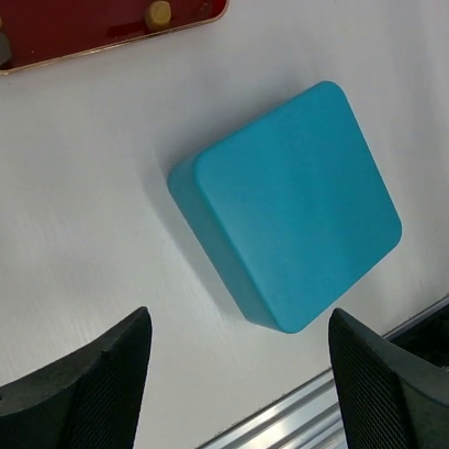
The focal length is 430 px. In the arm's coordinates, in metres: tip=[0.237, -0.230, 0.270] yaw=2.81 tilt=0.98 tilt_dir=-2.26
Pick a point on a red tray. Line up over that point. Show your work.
Red tray: at (46, 32)
Spot straight below the gripper: (104, 289)
Gap right in the image ≈ -0.049 m
Gap up in the image ≈ 0.210 m
Image right, in the arm's axes = (cos(yaw), sin(yaw)) = (cos(2.81), sin(2.81)) = (-0.946, 0.326)
Image up, in the arm's axes = (-sin(yaw), cos(yaw)) = (-0.326, -0.946)
Move = gap right × image right + gap up × image up = -0.049 × (-0.946, 0.326) + 0.210 × (-0.326, -0.946) = (-0.022, -0.215) m
Target = tip + move = (0.237, -0.230) + (-0.022, -0.215) = (0.215, -0.445) m
Length of the move = √((-0.022)² + (-0.215)²) = 0.216 m
Lined up already (within 0.02 m)? 0.216 ≥ 0.02, so no
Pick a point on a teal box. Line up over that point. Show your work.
Teal box: at (285, 203)
Spot straight below the gripper: (104, 289)
Gap right in the image ≈ 0.141 m
Gap up in the image ≈ 0.076 m
Image right, in the arm's axes = (cos(yaw), sin(yaw)) = (cos(2.81), sin(2.81)) = (-0.946, 0.326)
Image up, in the arm's axes = (-sin(yaw), cos(yaw)) = (-0.326, -0.946)
Move = gap right × image right + gap up × image up = 0.141 × (-0.946, 0.326) + 0.076 × (-0.326, -0.946) = (-0.158, -0.026) m
Target = tip + move = (0.237, -0.230) + (-0.158, -0.026) = (0.079, -0.256) m
Length of the move = √((-0.158)² + (-0.026)²) = 0.160 m
Lined up already (within 0.02 m)? 0.160 ≥ 0.02, so no
